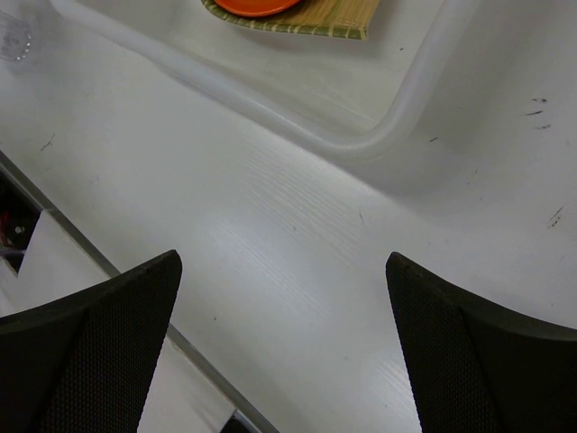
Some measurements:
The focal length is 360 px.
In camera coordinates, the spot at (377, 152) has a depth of 21 cm.
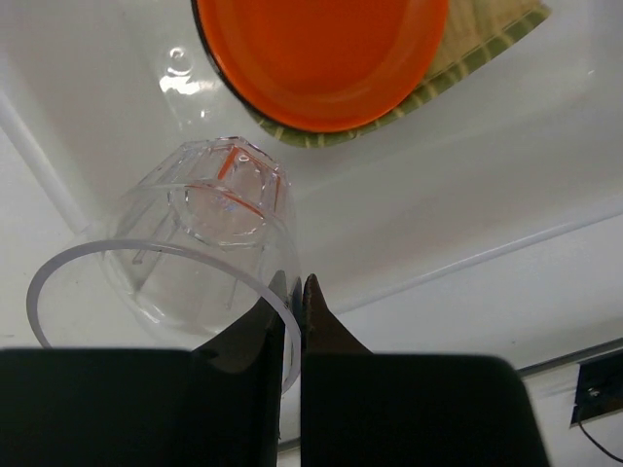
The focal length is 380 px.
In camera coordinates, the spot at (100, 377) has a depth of 3 cm.
